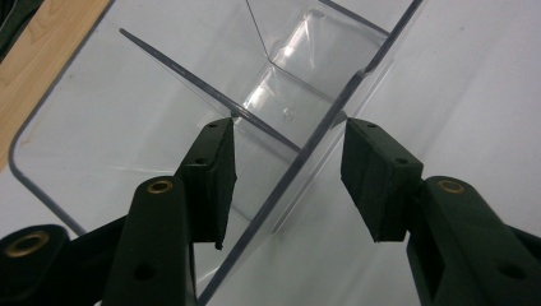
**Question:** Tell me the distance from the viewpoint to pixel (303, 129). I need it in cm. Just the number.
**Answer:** 16.2

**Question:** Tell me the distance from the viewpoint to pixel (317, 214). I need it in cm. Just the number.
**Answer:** 15.2

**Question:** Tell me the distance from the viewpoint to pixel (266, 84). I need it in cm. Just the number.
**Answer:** 17.1

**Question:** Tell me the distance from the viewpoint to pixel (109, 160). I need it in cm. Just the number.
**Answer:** 18.8

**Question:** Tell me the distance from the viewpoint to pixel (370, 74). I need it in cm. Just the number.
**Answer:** 15.8

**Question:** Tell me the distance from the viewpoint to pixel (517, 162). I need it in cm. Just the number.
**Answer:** 13.5

